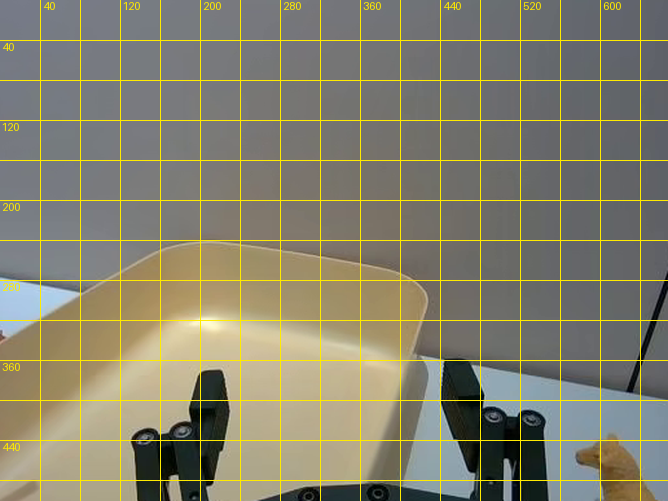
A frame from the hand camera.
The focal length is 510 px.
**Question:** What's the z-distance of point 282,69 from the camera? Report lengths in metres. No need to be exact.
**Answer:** 0.40

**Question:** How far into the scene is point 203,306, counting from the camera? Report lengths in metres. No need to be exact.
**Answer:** 0.48

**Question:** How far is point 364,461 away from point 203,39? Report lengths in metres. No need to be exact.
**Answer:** 0.34

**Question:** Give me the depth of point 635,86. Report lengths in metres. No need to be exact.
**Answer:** 0.35

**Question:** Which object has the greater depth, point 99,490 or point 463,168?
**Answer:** point 463,168

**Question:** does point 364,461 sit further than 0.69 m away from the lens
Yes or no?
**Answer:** No.

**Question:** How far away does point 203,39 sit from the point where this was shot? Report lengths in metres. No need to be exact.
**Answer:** 0.41

